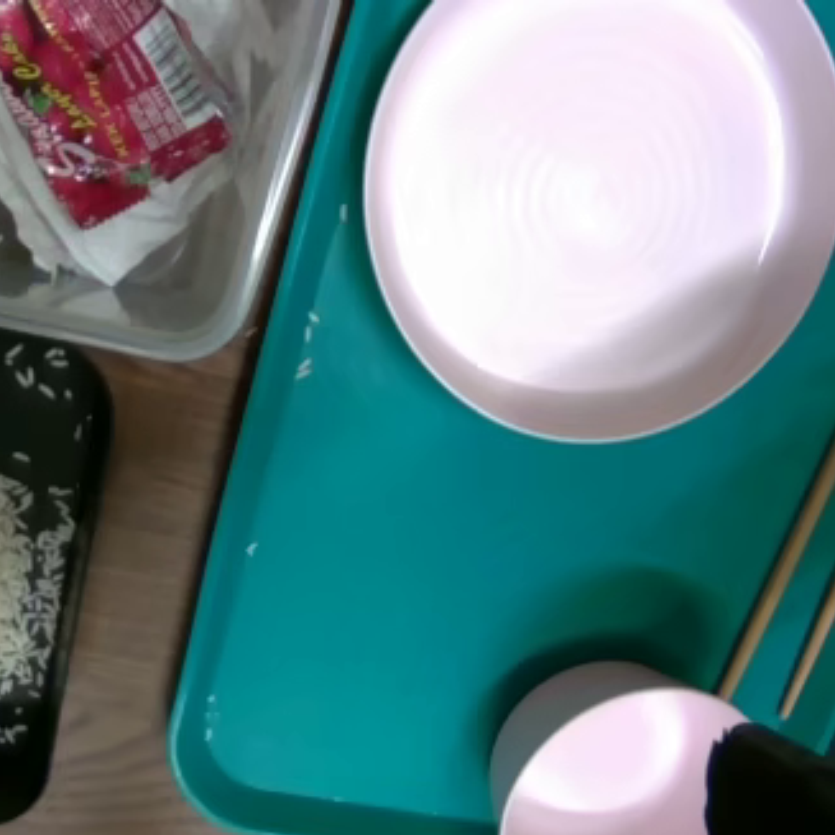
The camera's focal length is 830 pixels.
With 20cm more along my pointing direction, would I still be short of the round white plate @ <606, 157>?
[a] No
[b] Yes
[b]

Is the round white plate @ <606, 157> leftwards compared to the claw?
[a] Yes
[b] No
[b]

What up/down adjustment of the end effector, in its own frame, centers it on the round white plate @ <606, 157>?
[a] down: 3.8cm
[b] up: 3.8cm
[b]

